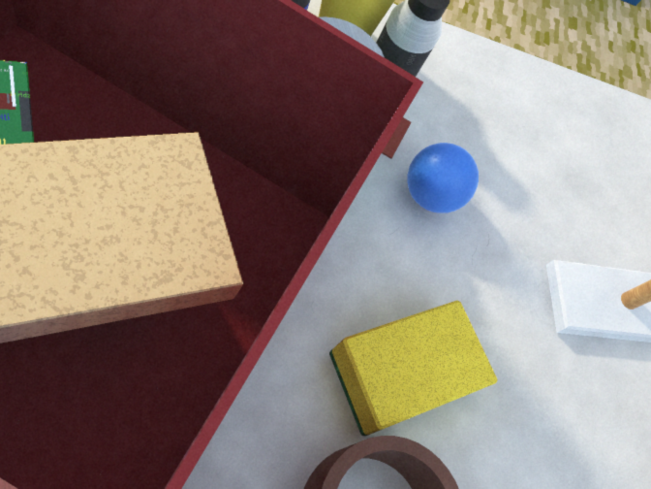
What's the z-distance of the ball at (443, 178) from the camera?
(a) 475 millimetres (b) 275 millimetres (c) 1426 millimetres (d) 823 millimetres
(a) 475 millimetres
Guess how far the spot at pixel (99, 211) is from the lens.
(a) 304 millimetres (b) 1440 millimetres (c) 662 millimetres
(a) 304 millimetres
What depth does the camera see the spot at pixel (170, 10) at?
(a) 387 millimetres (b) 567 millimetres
(a) 387 millimetres
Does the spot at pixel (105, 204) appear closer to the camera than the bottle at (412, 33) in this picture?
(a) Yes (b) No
(a) Yes
